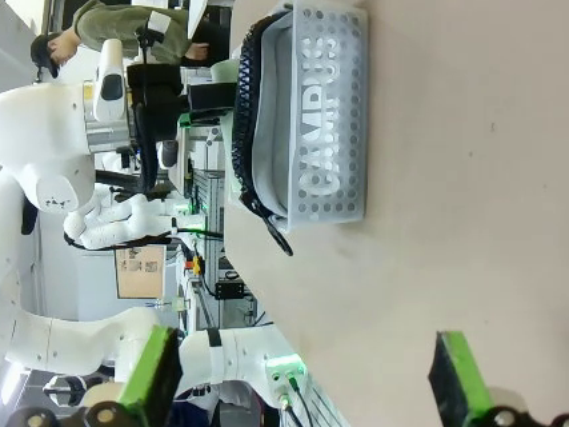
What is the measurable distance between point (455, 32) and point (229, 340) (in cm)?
82.1

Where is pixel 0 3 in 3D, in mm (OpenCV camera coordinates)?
(-2386, -1738, 3277)

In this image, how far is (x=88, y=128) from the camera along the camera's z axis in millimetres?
501

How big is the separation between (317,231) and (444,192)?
9.82 inches

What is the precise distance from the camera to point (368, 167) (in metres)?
0.426

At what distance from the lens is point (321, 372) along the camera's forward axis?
0.539 metres

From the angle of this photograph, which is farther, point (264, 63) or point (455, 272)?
point (264, 63)

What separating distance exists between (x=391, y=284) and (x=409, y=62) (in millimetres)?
180

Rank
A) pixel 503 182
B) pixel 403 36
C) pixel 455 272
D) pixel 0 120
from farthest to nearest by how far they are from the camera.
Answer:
pixel 0 120 → pixel 403 36 → pixel 455 272 → pixel 503 182

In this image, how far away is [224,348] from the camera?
96.6 cm

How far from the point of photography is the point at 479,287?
27.9 cm

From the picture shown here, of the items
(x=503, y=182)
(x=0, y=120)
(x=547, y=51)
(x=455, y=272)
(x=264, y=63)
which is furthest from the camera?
(x=0, y=120)

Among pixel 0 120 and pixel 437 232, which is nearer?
pixel 437 232

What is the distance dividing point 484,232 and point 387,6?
22.0 centimetres

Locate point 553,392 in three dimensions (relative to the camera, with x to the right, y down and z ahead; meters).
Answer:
(0.140, 0.095, 0.213)

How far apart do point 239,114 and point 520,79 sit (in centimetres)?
26.9

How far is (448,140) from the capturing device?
0.310 m

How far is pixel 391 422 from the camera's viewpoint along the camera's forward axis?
37.8 cm

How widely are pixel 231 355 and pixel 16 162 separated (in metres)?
0.625

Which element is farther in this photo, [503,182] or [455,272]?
[455,272]

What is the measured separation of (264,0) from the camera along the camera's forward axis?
2.603ft

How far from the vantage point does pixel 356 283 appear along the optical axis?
1.482 feet

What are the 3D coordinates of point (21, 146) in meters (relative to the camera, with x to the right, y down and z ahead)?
(-0.292, -0.072, 0.478)
